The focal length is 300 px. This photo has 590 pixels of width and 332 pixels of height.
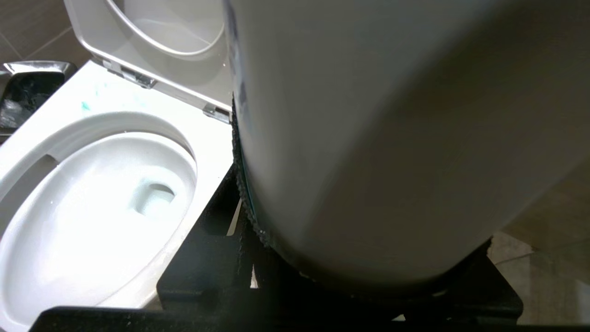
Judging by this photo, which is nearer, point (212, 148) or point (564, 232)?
point (212, 148)

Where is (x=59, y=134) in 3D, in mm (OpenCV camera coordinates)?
(-417, -55, 522)

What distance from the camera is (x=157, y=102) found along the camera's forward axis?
0.566 meters

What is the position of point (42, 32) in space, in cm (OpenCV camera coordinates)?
(-65.2, -34.4, 76.4)

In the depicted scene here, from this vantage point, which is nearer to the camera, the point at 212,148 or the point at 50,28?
the point at 212,148

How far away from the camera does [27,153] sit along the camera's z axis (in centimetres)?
49.4

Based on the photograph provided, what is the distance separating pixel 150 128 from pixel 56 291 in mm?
321

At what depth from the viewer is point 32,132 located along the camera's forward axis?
1.678 feet

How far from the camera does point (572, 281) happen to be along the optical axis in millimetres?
901

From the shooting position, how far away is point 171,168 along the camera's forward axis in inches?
25.66

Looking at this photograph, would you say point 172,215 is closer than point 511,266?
Yes

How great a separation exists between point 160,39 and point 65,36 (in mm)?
557

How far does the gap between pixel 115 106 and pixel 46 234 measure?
261 mm

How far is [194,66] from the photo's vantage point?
1.602 ft

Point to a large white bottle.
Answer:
(392,92)

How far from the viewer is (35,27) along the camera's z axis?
2.445 ft

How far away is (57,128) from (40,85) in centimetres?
35.6

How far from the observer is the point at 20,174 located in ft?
1.602
